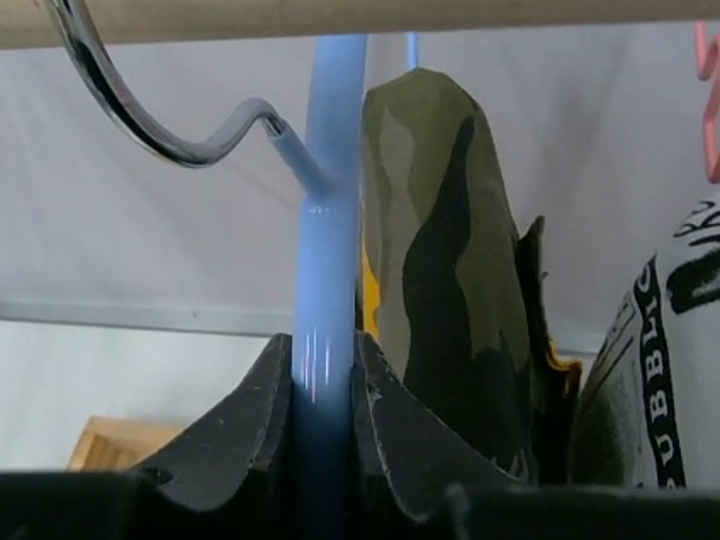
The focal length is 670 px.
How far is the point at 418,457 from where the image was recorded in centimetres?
8.5

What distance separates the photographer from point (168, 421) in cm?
65.9

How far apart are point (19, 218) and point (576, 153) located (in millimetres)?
514

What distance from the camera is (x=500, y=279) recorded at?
213mm

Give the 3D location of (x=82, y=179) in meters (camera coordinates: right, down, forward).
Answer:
(-0.242, -0.079, 0.570)

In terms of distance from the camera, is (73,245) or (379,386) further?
(73,245)

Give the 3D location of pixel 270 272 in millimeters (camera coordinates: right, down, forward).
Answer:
(-87, 2, 647)

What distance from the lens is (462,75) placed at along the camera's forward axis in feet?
1.358

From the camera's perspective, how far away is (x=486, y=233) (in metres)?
0.220

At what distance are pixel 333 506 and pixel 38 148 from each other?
1.734ft

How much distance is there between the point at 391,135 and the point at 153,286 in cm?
53.0

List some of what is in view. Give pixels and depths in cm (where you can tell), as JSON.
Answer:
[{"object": "blue hanger", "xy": [328, 184]}, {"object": "camouflage trousers", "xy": [444, 269], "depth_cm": 21.0}]

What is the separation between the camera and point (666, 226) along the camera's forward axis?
498 mm

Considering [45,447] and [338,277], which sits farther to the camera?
[45,447]

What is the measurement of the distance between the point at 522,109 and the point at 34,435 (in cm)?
57.4

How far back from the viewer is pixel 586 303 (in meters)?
0.594

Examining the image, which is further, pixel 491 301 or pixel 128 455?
pixel 128 455

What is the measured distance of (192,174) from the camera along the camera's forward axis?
0.541 m
